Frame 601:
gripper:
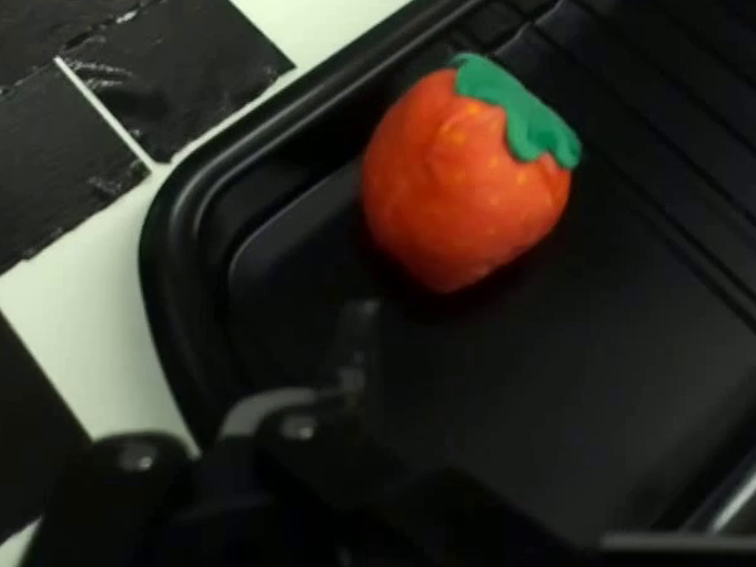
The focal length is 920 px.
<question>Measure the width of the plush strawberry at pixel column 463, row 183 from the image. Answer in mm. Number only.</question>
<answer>48</answer>
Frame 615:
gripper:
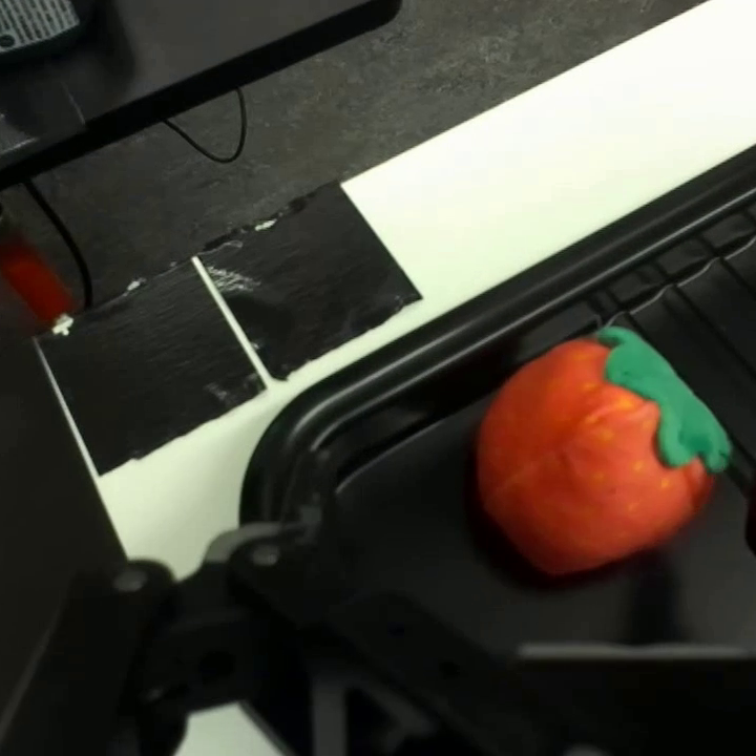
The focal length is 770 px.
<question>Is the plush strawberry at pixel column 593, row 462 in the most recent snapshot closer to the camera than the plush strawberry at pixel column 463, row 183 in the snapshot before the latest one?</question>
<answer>Yep.</answer>
